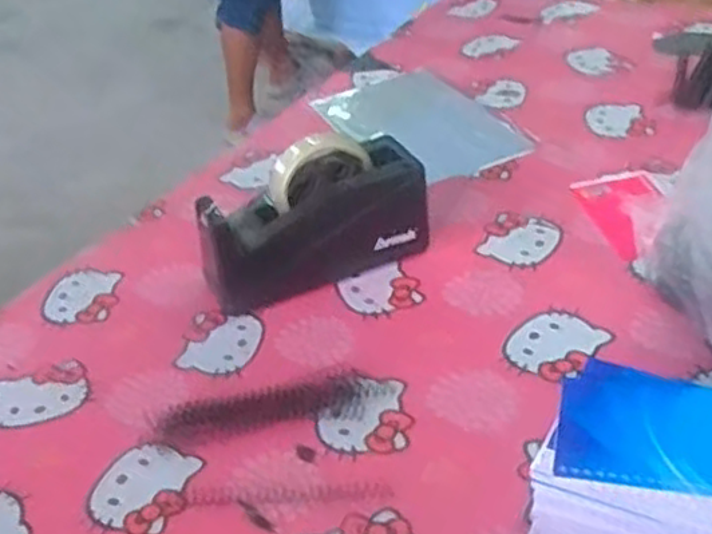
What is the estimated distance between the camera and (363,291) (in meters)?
0.77

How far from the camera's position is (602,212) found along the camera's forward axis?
834 millimetres

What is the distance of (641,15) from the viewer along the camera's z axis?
1.24 meters

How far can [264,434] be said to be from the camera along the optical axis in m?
0.64

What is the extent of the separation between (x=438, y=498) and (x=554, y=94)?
0.65 metres

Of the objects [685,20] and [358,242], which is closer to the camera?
[358,242]

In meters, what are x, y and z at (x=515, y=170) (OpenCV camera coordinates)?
(0.170, -0.102, 0.925)

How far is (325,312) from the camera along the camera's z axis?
0.76 m

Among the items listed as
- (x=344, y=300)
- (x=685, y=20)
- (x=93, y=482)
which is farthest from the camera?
(x=685, y=20)

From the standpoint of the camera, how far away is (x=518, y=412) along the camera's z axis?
0.63 m

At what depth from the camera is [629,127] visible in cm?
98.6

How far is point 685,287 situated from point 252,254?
357 mm

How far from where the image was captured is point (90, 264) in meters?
0.87

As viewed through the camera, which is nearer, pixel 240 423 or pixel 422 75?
pixel 240 423

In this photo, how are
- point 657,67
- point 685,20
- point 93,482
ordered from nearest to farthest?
point 93,482
point 657,67
point 685,20

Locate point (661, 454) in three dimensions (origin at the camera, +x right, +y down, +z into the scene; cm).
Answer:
(16.5, 10.2, 46.5)

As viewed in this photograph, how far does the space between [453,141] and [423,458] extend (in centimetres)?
46.5

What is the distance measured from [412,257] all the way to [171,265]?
0.24 metres

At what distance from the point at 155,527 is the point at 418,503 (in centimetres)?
18.0

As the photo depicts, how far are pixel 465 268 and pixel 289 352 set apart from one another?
18.7 centimetres

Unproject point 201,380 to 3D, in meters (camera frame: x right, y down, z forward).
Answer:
(-0.127, 0.093, 0.700)

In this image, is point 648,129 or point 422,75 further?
point 422,75

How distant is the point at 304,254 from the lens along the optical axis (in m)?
0.76
